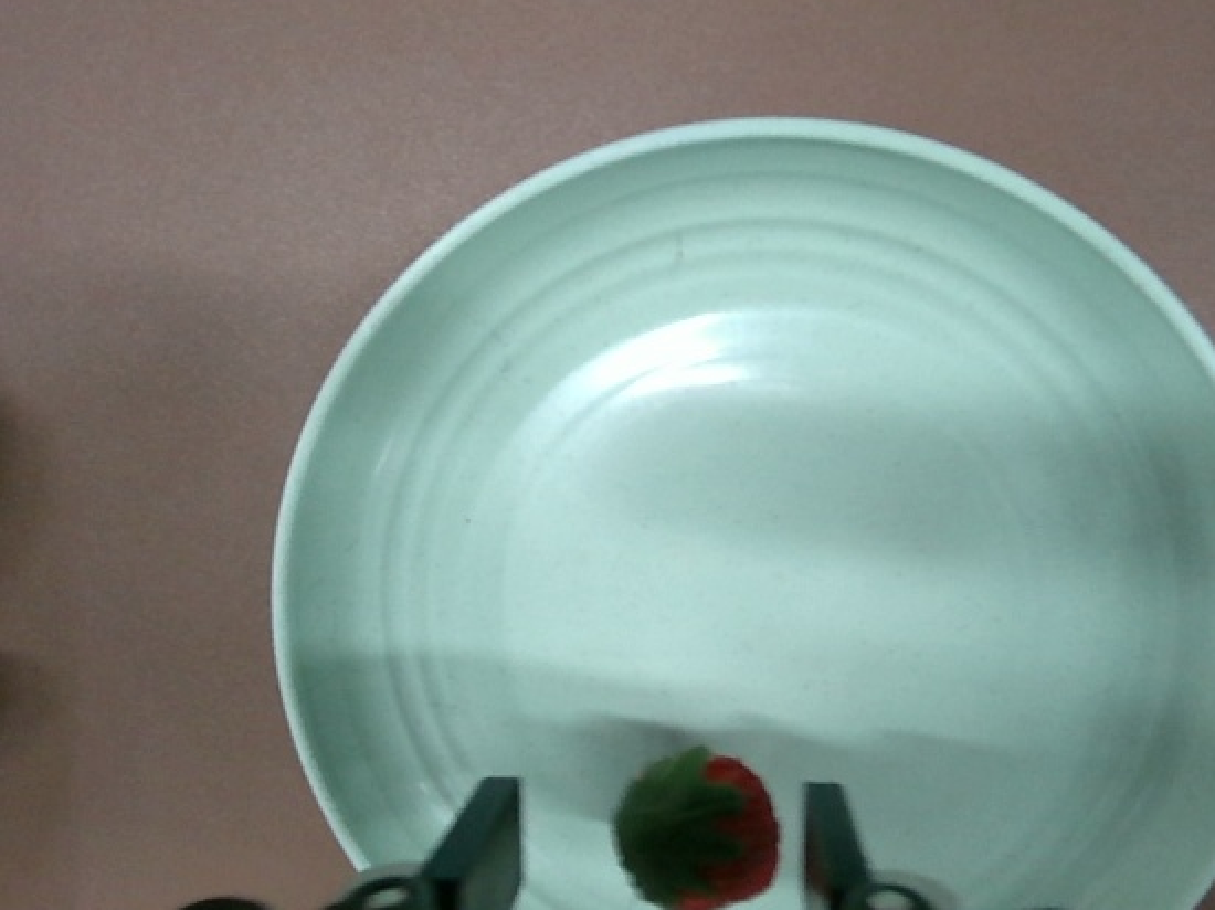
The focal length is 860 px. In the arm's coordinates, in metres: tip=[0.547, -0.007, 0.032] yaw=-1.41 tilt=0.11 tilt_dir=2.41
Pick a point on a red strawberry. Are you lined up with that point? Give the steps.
Red strawberry: at (694, 822)
Going straight down, the gripper lands at: (667, 830)
Gap right in the image ≈ 0.005 m
Gap up in the image ≈ 0.001 m
Image right, in the arm's axes = (cos(yaw), sin(yaw)) = (cos(-1.41), sin(-1.41)) = (0.160, -0.987)
Image up, in the arm's axes = (-sin(yaw), cos(yaw)) = (0.987, 0.160)
Move = gap right × image right + gap up × image up = 0.005 × (0.160, -0.987) + 0.001 × (0.987, 0.160) = (0.002, -0.005) m
New position = tip + move = (0.547, -0.007) + (0.002, -0.005) = (0.549, -0.012) m
Distance to move = √(0.002² + (-0.005)²) = 0.005 m
Lined up (within 0.02 m)? 0.005 < 0.02, so yes
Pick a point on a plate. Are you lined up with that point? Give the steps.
Plate: at (787, 445)
Going straight down, the gripper lands at: (667, 830)
Gap right in the image ≈ 0.025 m
Gap up in the image ≈ 0.077 m
Image right, in the arm's axes = (cos(yaw), sin(yaw)) = (cos(-1.41), sin(-1.41)) = (0.160, -0.987)
Image up, in the arm's axes = (-sin(yaw), cos(yaw)) = (0.987, 0.160)
Move = gap right × image right + gap up × image up = 0.025 × (0.160, -0.987) + 0.077 × (0.987, 0.160) = (0.080, -0.012) m
New position = tip + move = (0.547, -0.007) + (0.080, -0.012) = (0.627, -0.019) m
Distance to move = √(0.080² + (-0.012)²) = 0.081 m
Lined up (within 0.02 m)? 0.081 ≥ 0.02, so no
